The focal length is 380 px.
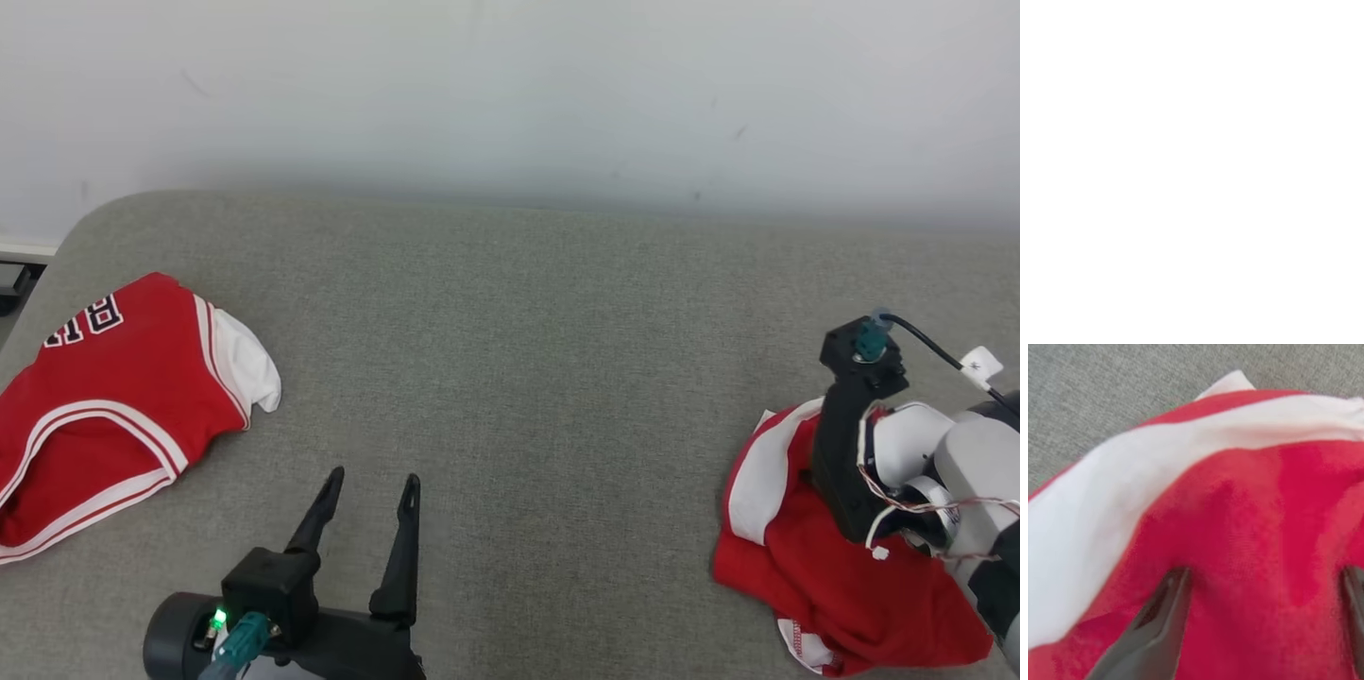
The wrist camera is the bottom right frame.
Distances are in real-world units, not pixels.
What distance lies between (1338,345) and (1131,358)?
0.252ft

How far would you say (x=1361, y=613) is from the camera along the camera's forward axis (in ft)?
0.267

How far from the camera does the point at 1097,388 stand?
142mm

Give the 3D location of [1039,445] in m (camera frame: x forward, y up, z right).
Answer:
(0.143, 0.022, -0.052)

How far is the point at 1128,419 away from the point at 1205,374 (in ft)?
0.104

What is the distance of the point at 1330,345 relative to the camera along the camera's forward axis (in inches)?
5.57

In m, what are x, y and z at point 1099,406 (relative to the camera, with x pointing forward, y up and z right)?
(0.142, 0.036, -0.033)

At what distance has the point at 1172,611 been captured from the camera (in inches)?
3.52

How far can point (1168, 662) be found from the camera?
85mm

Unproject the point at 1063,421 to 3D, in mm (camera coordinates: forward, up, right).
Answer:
(142, 31, -44)

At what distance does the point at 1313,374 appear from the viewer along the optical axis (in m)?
0.141

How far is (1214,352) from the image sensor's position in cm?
14.2

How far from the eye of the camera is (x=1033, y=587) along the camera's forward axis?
10.3cm

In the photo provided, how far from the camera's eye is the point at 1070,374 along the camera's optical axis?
0.143 meters

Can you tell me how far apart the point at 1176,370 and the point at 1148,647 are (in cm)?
10.0
